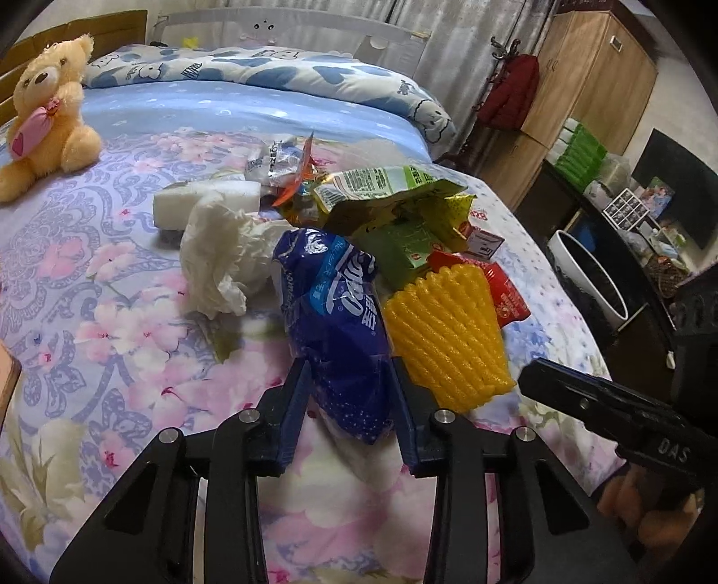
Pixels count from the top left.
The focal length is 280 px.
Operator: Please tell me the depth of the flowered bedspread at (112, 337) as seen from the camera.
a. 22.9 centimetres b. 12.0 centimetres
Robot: b
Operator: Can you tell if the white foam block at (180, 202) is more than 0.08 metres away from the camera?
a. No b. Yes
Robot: b
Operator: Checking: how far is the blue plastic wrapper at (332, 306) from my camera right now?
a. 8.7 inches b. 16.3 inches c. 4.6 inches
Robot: c
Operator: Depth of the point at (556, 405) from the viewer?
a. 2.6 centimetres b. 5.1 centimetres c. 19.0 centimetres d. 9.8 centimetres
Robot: d
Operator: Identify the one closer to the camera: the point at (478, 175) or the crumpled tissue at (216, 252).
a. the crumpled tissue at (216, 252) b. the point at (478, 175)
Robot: a
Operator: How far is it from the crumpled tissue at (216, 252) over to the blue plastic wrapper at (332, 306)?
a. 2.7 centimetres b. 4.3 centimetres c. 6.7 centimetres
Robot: c
